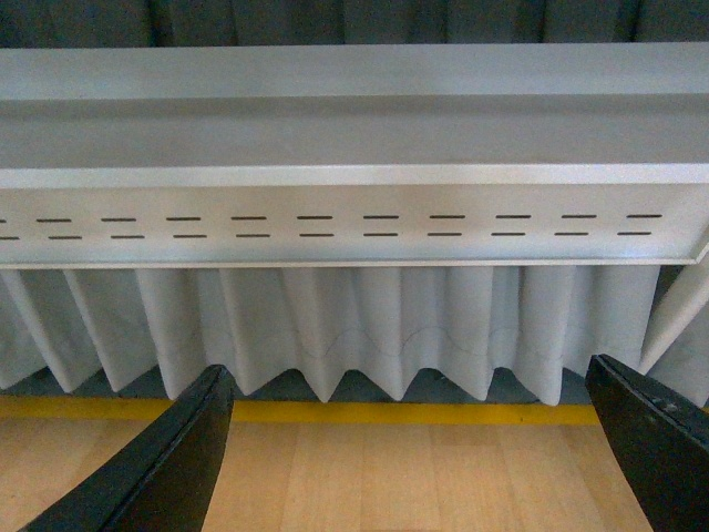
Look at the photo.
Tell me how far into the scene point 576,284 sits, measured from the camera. Looks like 27.2 inches.
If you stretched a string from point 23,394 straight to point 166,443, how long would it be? roughly 39.9 inches
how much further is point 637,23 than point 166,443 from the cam 18.8 inches behind.
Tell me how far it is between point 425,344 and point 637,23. Just about 21.6 inches.
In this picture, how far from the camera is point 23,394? Around 33.6 inches.
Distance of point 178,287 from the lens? 27.1 inches.
